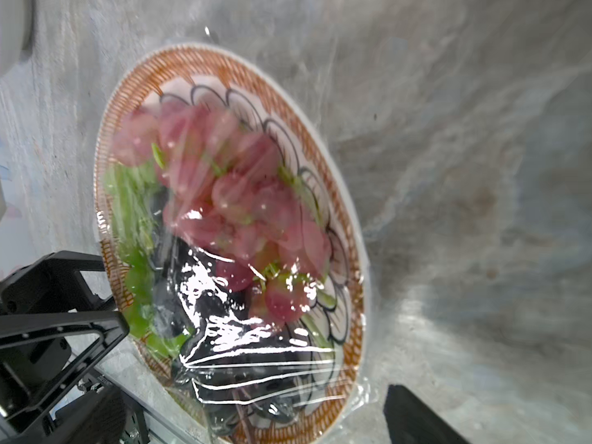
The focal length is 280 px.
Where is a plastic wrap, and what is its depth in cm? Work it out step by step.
Position in the image: (229, 225)
Edges: (150, 57), (314, 440)
Span in pixels = √((314 − 150)² + (440 − 57)²) = 417 px
Real span ≈ 18.4 cm
Depth = focal length × real span ÷ span in pixels = 280 × 18.4 ÷ 417 = 12.4 cm
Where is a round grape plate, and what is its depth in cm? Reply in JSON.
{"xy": [191, 73], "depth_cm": 12.2}
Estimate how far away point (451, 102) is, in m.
0.098
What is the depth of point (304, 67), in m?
0.128
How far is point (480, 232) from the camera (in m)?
0.101
